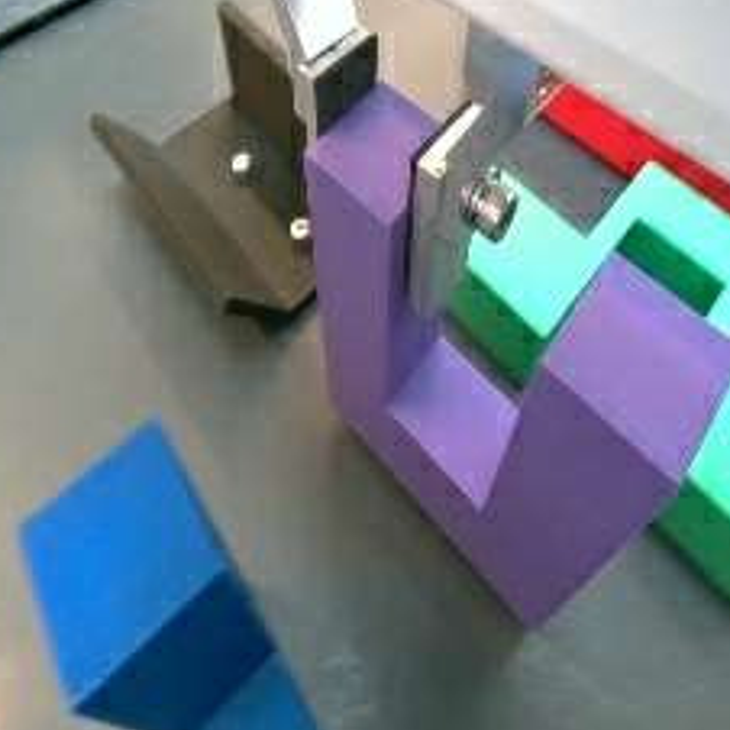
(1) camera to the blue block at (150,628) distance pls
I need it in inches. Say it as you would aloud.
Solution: four inches
